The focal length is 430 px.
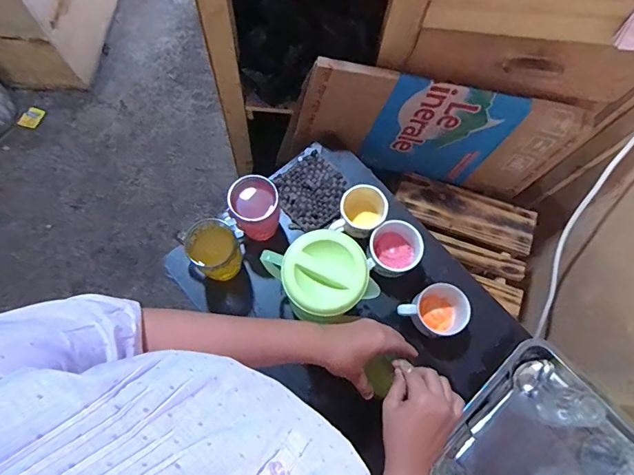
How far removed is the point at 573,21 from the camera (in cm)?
62.7

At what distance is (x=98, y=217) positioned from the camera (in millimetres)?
1548

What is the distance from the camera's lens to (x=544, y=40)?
2.187ft

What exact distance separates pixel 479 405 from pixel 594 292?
1.318 feet

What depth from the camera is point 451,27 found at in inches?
25.78

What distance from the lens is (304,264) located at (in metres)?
0.547

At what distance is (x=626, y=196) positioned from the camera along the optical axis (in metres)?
0.812

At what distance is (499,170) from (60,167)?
1.514 m

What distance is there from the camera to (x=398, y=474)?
46.3 cm

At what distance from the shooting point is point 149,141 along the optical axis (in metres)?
1.631

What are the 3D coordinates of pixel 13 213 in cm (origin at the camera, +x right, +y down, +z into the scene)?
(-110.9, -8.7, 155.9)

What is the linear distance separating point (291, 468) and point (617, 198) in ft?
2.744

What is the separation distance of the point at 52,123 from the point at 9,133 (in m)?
0.156

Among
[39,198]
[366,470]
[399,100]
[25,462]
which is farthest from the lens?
[39,198]

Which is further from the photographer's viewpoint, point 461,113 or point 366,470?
point 461,113

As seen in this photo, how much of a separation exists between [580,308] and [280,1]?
0.843 metres

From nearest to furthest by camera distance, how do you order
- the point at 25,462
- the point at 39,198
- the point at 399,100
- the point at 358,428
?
1. the point at 25,462
2. the point at 358,428
3. the point at 399,100
4. the point at 39,198

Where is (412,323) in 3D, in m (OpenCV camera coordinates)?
(0.157, 0.142, 0.704)

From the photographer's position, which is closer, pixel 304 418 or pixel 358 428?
pixel 304 418

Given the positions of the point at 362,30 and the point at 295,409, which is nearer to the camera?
the point at 295,409

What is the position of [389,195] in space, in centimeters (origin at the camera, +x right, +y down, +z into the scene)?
(13.0, -7.4, 76.1)

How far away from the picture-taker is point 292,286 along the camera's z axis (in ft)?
1.768

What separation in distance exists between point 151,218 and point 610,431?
1430mm
